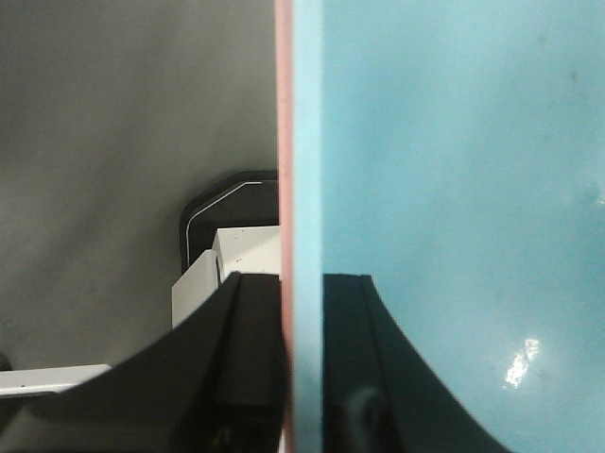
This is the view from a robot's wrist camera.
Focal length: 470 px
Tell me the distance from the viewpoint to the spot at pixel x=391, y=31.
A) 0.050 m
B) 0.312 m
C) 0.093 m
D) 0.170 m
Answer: D) 0.170 m
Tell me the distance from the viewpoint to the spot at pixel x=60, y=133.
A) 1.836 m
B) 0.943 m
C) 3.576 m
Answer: B) 0.943 m
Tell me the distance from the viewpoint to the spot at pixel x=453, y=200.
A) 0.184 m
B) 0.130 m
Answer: A) 0.184 m
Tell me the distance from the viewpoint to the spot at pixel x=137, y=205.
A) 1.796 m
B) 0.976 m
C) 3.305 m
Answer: B) 0.976 m
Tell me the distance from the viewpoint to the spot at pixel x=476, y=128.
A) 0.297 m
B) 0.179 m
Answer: B) 0.179 m
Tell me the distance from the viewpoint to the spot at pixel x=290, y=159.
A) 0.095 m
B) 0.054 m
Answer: A) 0.095 m
